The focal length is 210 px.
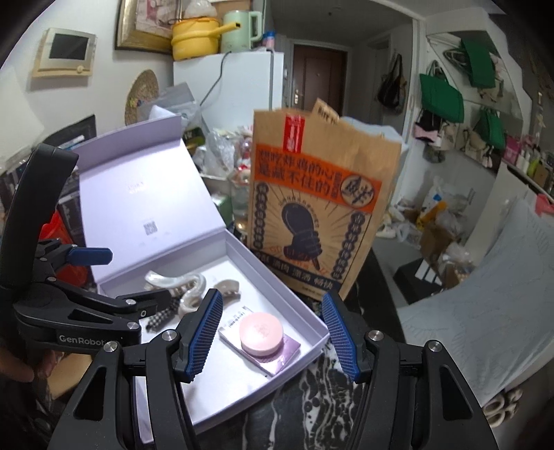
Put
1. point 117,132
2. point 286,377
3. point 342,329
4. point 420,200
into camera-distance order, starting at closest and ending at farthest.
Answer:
1. point 342,329
2. point 286,377
3. point 117,132
4. point 420,200

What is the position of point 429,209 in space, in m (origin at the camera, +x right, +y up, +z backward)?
(1.396, 0.242, -1.513)

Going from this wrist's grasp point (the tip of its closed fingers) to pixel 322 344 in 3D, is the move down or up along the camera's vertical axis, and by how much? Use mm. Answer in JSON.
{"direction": "down", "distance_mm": 79}

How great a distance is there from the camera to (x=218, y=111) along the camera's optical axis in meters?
0.826

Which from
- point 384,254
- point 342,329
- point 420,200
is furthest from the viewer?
point 420,200

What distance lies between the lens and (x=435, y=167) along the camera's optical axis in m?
1.476

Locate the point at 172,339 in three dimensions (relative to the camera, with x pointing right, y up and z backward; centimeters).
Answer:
(-4.0, -4.2, -7.2)

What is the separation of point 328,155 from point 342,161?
15 millimetres

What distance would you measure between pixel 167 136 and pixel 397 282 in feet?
4.700

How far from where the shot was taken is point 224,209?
0.383 m

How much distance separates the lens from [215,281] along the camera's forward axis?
0.314m

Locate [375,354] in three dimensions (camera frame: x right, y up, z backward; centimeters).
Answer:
(4.0, -4.6, -6.7)

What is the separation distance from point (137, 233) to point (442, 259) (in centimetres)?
162.6

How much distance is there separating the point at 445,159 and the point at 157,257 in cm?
222.2

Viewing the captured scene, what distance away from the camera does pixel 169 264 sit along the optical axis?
29.1cm

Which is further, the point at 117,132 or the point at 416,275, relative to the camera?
the point at 416,275

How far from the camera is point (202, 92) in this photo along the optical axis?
2.498 feet

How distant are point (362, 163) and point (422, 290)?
4.076 ft

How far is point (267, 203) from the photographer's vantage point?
0.255 m

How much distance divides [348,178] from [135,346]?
204 mm

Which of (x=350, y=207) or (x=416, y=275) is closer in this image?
(x=350, y=207)

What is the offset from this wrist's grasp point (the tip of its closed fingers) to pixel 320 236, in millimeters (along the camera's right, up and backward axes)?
(53, 36, -113)

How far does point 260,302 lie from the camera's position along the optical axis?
0.945ft

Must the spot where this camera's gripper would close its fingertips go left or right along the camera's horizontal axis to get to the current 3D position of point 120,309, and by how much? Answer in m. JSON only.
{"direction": "left", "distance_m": 0.093}

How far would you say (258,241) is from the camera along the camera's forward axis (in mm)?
293

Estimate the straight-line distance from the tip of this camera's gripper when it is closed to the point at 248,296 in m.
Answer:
0.177
